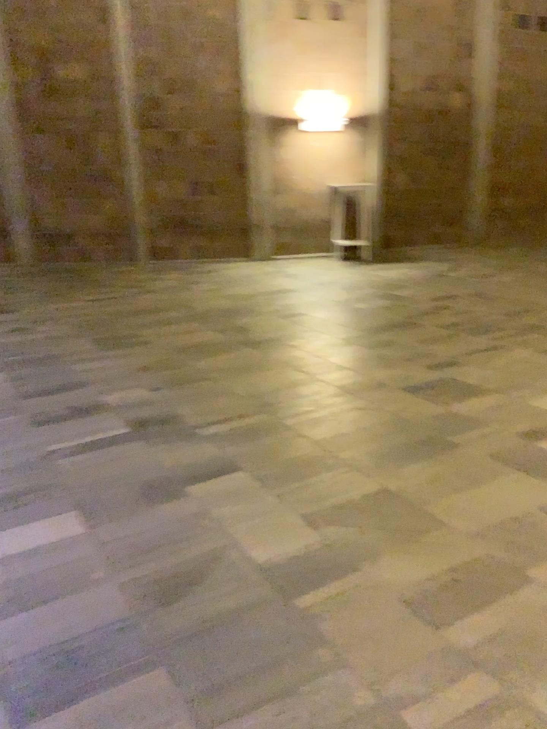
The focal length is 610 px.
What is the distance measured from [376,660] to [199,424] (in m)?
1.90

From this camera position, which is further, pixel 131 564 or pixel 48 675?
pixel 131 564

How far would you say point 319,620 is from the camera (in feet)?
6.19

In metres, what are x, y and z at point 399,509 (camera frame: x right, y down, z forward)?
(0.52, 0.63, 2.49)

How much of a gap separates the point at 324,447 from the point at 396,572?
3.40 ft

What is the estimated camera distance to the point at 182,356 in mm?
4691

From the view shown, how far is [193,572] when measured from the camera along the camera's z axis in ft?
7.05

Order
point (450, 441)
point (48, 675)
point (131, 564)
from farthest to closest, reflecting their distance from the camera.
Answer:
1. point (450, 441)
2. point (131, 564)
3. point (48, 675)

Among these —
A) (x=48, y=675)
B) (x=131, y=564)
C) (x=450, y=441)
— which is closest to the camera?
(x=48, y=675)

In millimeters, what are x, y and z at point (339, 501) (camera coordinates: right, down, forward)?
(283, 615, 2572)

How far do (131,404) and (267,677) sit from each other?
91.8 inches

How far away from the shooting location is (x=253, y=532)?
2.38 metres

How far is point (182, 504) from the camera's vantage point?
260 centimetres

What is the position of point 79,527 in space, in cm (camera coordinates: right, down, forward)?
(-78, 69, 245)

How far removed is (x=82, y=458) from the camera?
121 inches

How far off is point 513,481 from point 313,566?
3.48 feet

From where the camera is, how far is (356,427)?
330 cm

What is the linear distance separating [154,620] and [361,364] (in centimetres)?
272

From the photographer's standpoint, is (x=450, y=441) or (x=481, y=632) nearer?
(x=481, y=632)

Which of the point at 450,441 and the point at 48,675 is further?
the point at 450,441

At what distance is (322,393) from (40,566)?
204 centimetres

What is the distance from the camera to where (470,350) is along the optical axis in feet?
14.8

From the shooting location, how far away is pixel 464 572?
2.08 meters
